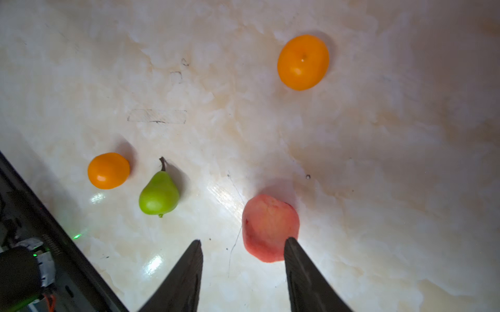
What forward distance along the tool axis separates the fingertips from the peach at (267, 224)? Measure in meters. 0.016 meters or so.
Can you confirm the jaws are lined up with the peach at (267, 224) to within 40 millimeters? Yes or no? yes
